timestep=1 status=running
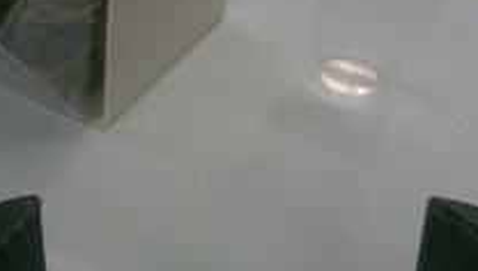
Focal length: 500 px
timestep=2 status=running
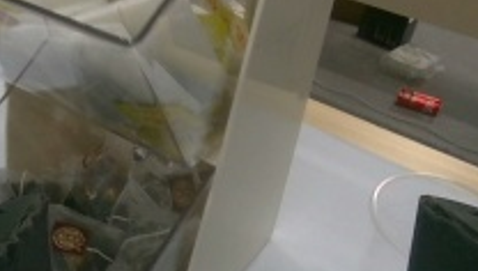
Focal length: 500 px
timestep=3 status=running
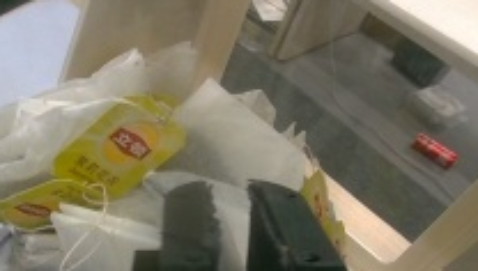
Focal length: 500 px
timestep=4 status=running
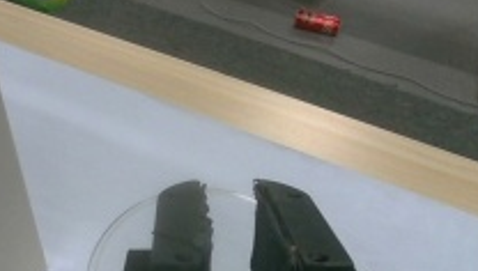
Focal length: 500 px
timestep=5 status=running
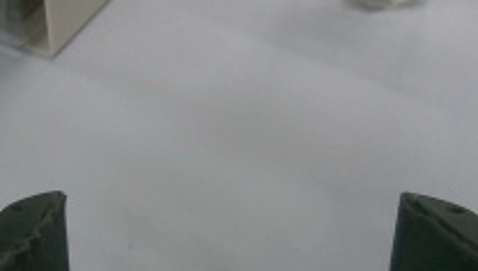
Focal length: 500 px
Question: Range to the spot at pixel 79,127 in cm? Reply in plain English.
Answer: It's 16.3 centimeters away.

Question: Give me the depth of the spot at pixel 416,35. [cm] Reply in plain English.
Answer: Approximately 20.5 centimeters.

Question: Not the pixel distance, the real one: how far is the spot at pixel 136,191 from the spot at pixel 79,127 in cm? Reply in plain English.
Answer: About 3.2 centimeters apart.

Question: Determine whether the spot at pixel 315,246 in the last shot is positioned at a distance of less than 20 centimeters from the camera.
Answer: Yep

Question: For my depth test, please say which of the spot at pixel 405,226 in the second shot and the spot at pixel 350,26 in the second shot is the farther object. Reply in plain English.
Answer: Probably the spot at pixel 350,26 in the second shot.

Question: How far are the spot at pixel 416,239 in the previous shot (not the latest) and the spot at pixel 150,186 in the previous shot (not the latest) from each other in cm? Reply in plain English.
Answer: About 15.3 centimeters, straight-line.

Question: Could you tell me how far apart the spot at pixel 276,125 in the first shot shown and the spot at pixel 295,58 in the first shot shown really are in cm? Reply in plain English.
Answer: The distance is about 6.0 centimeters.

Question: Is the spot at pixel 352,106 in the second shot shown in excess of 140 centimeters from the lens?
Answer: Yep

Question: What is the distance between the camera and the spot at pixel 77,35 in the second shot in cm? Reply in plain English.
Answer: I'd estimate 14.3 centimeters.

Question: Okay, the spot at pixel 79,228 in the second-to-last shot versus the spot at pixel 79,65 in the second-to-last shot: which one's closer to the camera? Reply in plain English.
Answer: The spot at pixel 79,228 in the second-to-last shot is nearer the lens.

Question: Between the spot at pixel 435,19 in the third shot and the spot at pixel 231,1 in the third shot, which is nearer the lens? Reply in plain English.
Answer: Closer: the spot at pixel 435,19 in the third shot

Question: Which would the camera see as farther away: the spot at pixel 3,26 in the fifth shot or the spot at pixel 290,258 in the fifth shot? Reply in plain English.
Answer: The spot at pixel 3,26 in the fifth shot lies farther out.

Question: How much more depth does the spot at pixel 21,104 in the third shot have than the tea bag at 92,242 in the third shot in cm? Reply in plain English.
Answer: Around 2.9 centimeters, I think.

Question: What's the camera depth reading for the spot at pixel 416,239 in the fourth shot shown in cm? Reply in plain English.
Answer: The camera is 28.7 centimeters from the spot at pixel 416,239 in the fourth shot shown.

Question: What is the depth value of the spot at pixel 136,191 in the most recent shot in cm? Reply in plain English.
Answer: Close to 15.0 centimeters.

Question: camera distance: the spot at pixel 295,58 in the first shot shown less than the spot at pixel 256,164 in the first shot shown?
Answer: Nope

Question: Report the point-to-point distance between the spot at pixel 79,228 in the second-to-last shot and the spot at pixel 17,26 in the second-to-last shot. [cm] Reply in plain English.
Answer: It's about 23.3 centimeters.

